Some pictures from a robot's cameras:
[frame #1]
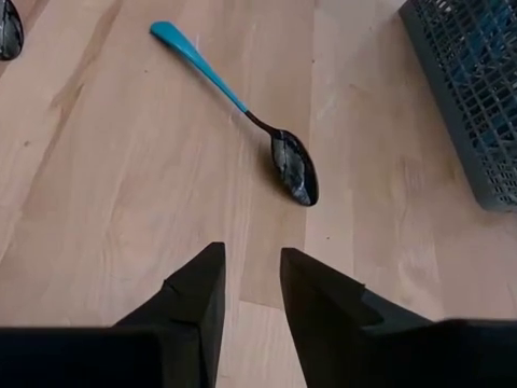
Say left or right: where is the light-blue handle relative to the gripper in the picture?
left
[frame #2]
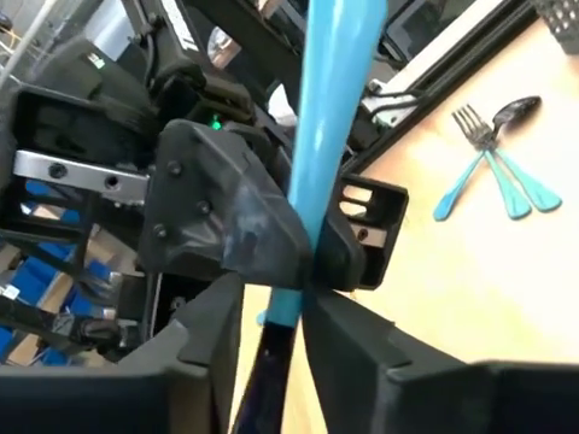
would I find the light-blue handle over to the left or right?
right
